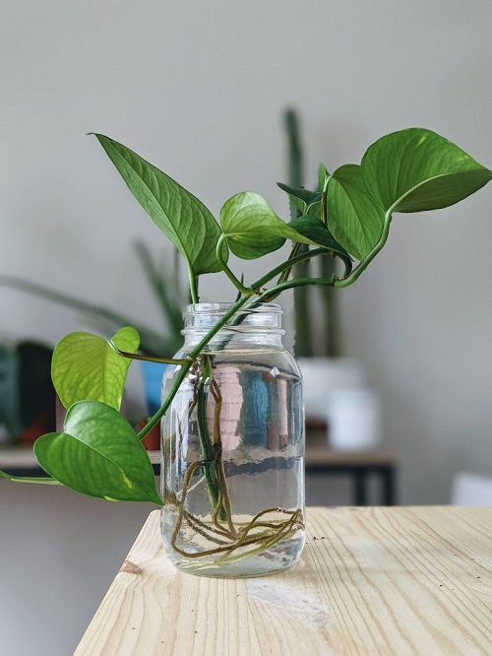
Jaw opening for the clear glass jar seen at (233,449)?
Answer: 8.7 cm
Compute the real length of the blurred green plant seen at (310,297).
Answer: 33.9 cm
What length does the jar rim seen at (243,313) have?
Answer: 6.1 cm
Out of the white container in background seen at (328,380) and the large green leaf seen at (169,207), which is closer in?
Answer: the large green leaf
